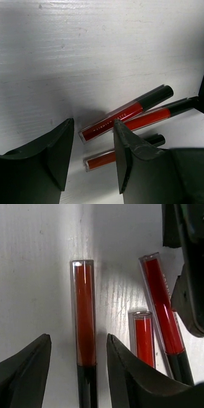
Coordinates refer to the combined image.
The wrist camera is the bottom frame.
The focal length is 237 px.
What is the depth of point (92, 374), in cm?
15.3
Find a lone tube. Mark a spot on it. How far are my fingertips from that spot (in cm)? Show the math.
Where the fingertips would meet: pixel (78, 338), depth ~ 14.9 cm
Lone tube: pixel (84, 314), depth ~ 14.5 cm
Ahead = object depth - fingertip depth = 14.5 - 14.9 = -0.4 cm
Right of the fingertips ~ 0.4 cm
Down from the fingertips ~ -1.5 cm
Total distance = sqrt(ahead**2 + right**2 + down**2) = sqrt((-0.4)**2 + 0.4**2 + (-1.5)**2) = 1.6 cm
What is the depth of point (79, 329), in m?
0.147
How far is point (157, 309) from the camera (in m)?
0.149
